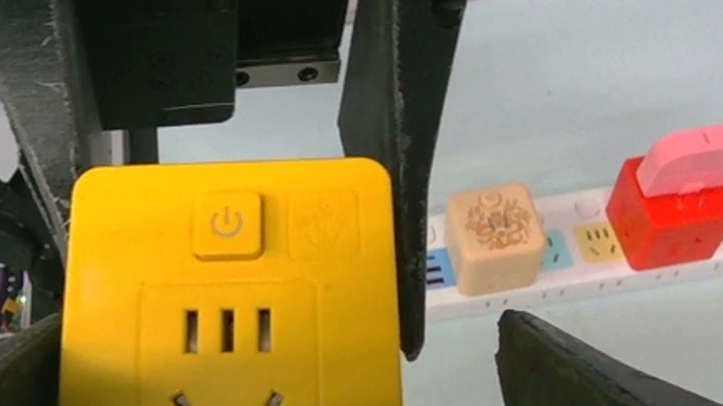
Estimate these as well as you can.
A card covers exactly one half of the image, right or left. Which half must it be if the yellow cube socket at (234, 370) is showing? right
Suppose the yellow cube socket were placed in the red cube at (675, 225)'s spot. Would it appear larger in the camera image than it does now? no
If someone looks at this photo as it is, which side, right or left, should they search for the red cube at (675, 225)? right
With x increasing rightward in the image, would sorting the list [the yellow cube socket, the red cube at (675, 225)] by ascending x leave it unchanged? yes
If this scene were split into depth-ordered layers for compositing, would the layer for the red cube at (675, 225) sit below the layer for the yellow cube socket? yes
After mirroring the image left-to-right, which would appear higher, the yellow cube socket or the red cube at (675, 225)? the red cube
